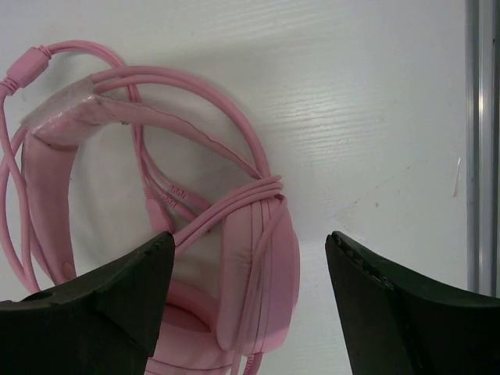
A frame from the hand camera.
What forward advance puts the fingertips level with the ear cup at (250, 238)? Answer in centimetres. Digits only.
1.1

